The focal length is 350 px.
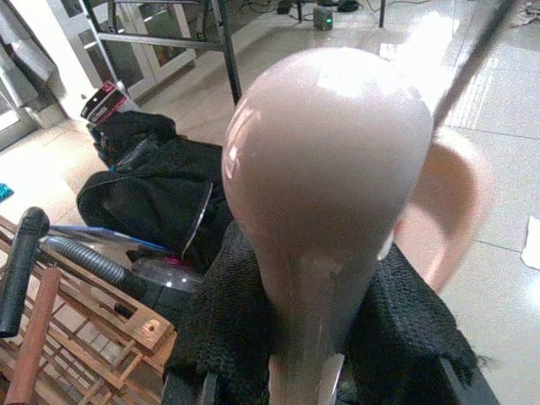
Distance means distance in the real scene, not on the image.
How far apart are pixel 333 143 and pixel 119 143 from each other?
104.8 cm

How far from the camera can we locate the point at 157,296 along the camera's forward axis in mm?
633

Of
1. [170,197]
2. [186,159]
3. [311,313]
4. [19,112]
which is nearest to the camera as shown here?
[311,313]

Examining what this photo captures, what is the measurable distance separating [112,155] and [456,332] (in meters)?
1.095

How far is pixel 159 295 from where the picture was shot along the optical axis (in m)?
0.634

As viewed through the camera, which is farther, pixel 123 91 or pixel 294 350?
pixel 123 91

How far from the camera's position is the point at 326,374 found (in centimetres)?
7.8

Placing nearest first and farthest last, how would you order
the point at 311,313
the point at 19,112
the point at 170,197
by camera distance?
1. the point at 311,313
2. the point at 170,197
3. the point at 19,112

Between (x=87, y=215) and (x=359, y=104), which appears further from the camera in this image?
(x=87, y=215)

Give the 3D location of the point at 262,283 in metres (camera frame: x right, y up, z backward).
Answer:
(-0.002, -0.015, -0.064)

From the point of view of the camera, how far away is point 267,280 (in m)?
0.061

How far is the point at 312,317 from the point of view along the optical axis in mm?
62

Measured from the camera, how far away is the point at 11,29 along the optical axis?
138.0cm

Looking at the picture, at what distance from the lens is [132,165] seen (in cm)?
92.2

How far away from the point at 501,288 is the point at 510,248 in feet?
0.433

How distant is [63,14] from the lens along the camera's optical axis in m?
1.317

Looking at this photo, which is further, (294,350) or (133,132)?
(133,132)

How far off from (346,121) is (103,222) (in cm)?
71.1

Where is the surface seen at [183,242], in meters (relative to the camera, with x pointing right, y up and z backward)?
(-0.173, -0.074, -0.661)

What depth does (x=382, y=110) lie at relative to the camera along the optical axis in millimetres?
63

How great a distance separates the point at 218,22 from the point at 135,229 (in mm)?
560

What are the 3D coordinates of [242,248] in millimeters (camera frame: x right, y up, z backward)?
(-6, -9, -70)

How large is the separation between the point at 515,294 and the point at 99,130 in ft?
3.869
